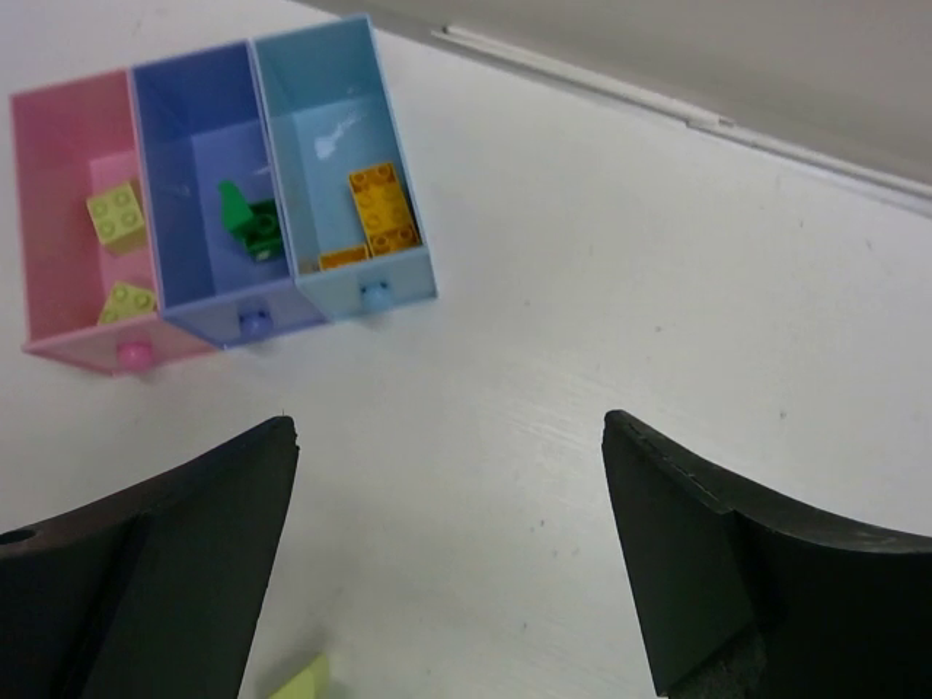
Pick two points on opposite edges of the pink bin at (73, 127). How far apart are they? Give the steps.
Physical size ≈ 18.1 cm
Edges: (41, 89), (125, 372)
Apparent size = √((125 - 41)² + (372 - 89)²) = 295 px
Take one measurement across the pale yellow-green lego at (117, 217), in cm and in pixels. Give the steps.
Physical size ≈ 4.2 cm
Edges: (107, 191), (130, 251)
Apparent size = √((130 - 107)² + (251 - 191)²) = 64 px
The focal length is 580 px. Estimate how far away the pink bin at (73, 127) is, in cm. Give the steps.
Distance from the camera = focal length · physical size / apparent size = 580 · 18.1 / 295 = 35.6 cm
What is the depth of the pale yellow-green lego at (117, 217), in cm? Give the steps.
Distance from the camera = focal length · physical size / apparent size = 580 · 4.2 / 64 = 38.1 cm
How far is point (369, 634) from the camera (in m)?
0.33
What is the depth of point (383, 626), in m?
0.33
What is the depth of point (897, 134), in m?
0.39
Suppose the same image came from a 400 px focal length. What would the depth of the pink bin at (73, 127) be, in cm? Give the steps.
Distance from the camera = focal length · physical size / apparent size = 400 · 18.1 / 295 = 24.5 cm
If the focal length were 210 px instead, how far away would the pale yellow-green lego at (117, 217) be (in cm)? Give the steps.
Distance from the camera = focal length · physical size / apparent size = 210 · 4.2 / 64 = 13.8 cm
